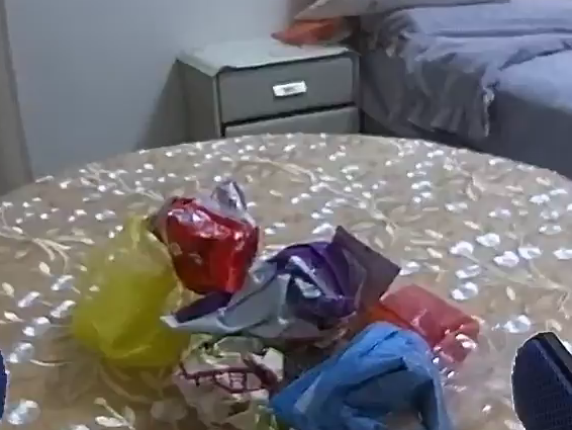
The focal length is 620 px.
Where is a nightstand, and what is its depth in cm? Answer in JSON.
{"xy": [266, 84], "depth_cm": 183.3}
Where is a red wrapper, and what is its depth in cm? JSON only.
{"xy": [210, 234], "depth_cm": 39.1}
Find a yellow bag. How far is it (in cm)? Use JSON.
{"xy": [131, 284], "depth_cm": 40.1}
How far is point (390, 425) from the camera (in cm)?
28.2
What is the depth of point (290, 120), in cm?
189.0
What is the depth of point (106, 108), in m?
2.04
